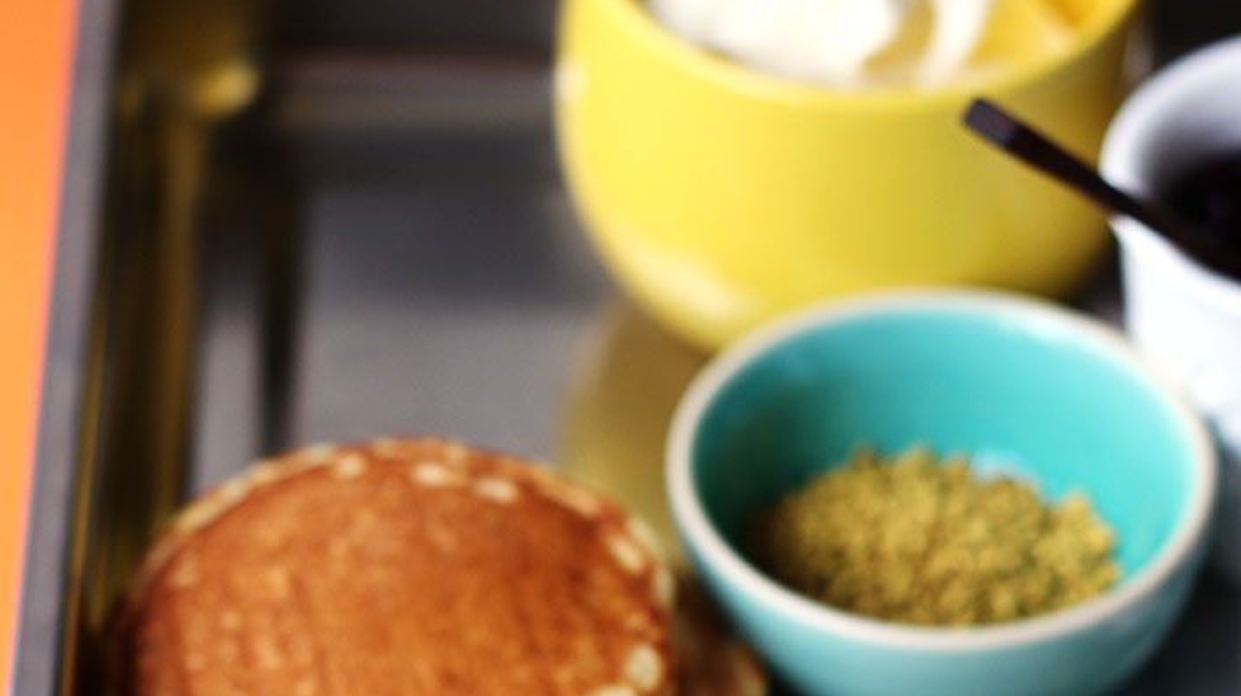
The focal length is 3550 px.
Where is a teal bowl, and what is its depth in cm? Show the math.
Pixel: (989, 417)
Edge pixels: (667, 447), (1206, 536)
Span in pixels = sqrt((1206 - 667)^2 + (536 - 447)^2) = 546 px
Physical span ≈ 9.3 cm
Depth = focal length * physical span / span in pixels = 3550 * 9.3 / 546 = 60.5 cm
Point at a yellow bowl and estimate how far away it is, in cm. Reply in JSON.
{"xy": [805, 152], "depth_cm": 59.8}
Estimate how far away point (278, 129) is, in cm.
70.5
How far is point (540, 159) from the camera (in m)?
0.702
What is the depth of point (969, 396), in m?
0.617
